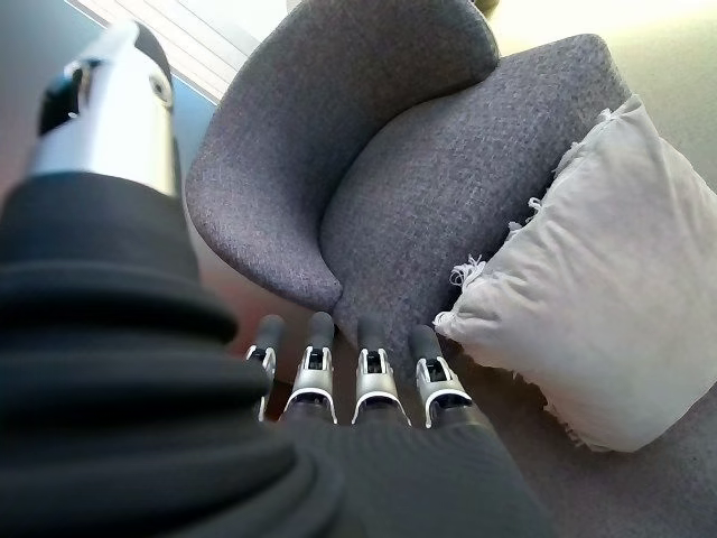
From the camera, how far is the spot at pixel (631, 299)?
14.8in
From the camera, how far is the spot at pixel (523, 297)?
15.9in
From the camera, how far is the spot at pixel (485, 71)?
23.8in
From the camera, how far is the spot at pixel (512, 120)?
18.9in
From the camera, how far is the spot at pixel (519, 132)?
18.3in
